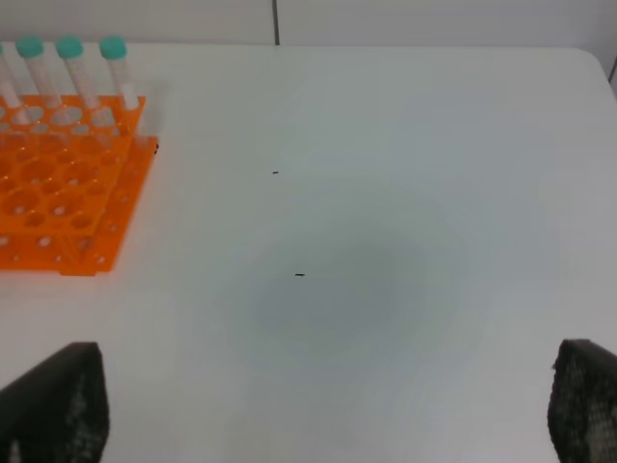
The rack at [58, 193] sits 41 cm from the gripper's fingertips.
